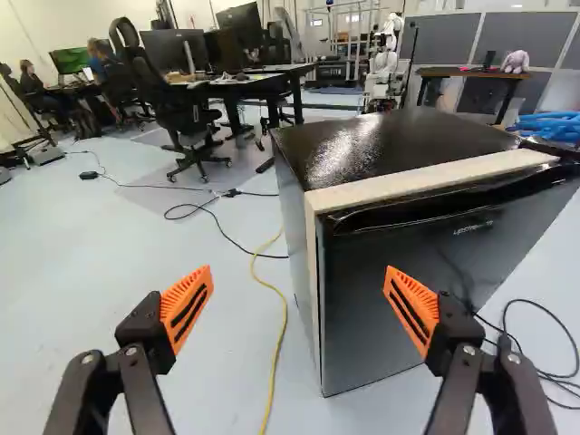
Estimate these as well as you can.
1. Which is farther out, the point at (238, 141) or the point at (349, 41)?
The point at (349, 41) is the farther one.
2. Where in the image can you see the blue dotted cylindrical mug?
The camera can't see the blue dotted cylindrical mug from here.
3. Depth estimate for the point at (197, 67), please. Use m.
Around 2.11 meters.
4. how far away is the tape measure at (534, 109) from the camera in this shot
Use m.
This photo doesn't show any tape measure.
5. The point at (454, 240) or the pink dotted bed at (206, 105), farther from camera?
I can't tell, because I don't see any pink dotted bed.
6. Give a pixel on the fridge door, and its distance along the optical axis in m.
(381, 307), 0.41 meters
